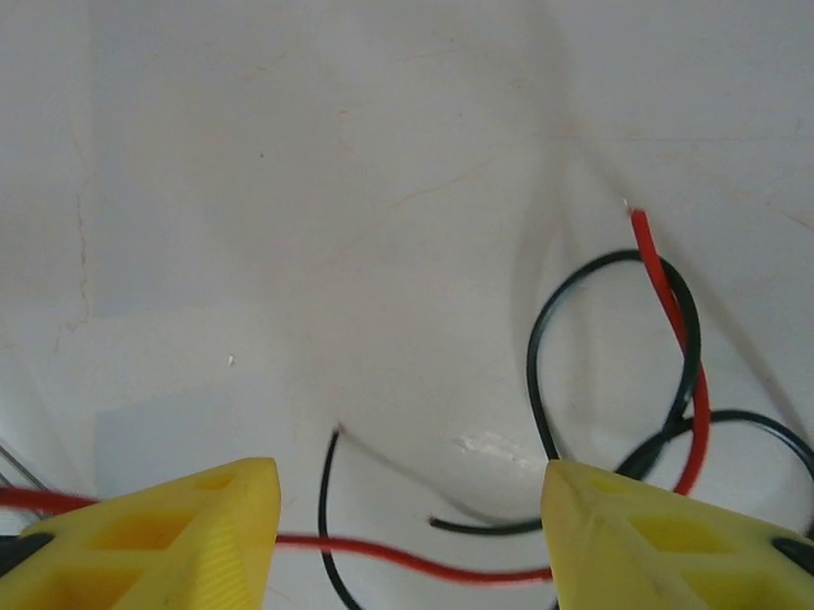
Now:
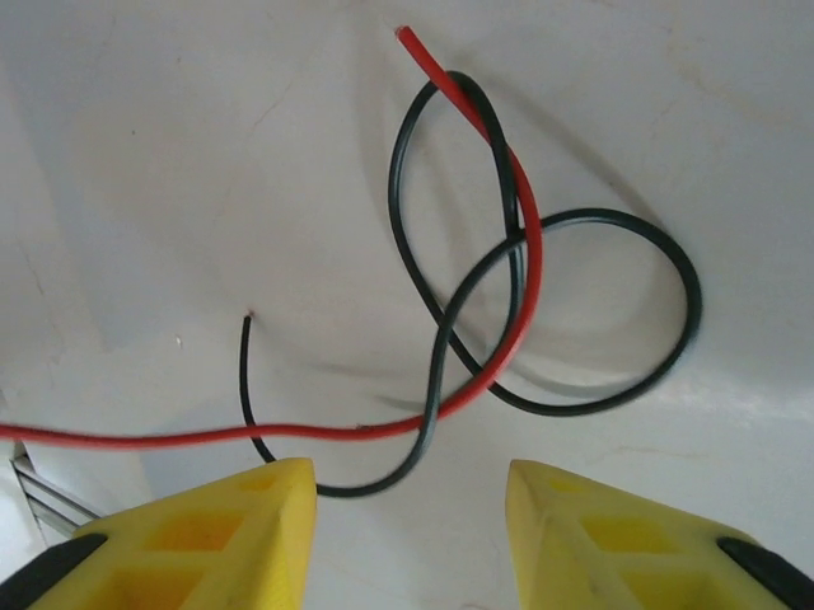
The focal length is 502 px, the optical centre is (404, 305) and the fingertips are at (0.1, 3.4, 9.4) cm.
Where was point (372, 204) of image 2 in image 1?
[510, 340]
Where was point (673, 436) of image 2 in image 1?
out of view
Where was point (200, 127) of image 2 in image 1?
[340, 181]
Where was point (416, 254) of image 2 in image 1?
[544, 404]
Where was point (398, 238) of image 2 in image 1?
[530, 383]
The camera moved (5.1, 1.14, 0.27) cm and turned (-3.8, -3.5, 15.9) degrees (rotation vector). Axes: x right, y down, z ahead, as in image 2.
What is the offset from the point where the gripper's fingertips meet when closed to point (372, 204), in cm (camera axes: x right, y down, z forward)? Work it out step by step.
Match in image 1: (510, 340)
Lens distortion: small
With the camera's turn undone = (510, 340) rotated by (3.8, 3.5, -15.9) degrees = (543, 272)
Disparity in x = 543 − 372 = 171 px
Pixels from centre = 543 − 404 = 139 px
Depth = (focal length × move right − pixels from centre × move ahead) / disparity = (502 × 5.1 − 139 × 0.27) / 171 = (2560.2 − 37.53) / 171 = 2522.67 / 171 = 14.8 cm
Right of the camera = (x − centre x) × depth / focal length = (372 − 404) × 14.8 / 502 = -0.9 cm
Down from the camera = (y − centre y) × depth / focal length = (204 − 305) × 14.8 / 502 = -3.0 cm
Offset = (right, down, depth) − fingertips = (-0.9, -3.0, 14.8) − (0.1, 3.4, 9.4) = (-1.0, -6.4, 5.4) cm
Is that point where the fingertips would close? no
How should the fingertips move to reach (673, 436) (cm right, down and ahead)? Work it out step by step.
Match in image 1: out of view, so can't triangulate
Estimated depth ≈ 12.2 cm
Right of the camera = (x − centre x) × depth / focal length = (673 − 404) × 12.2 / 502 = 6.5 cm
Down from the camera = (y − centre y) × depth / focal length = (436 − 305) × 12.2 / 502 = 3.2 cm
Offset = (right, down, depth) − fingertips = (6.5, 3.2, 12.2) − (0.1, 3.4, 9.4) = (6.4, -0.2, 2.8) cm
Is that point where the fingertips would close? no
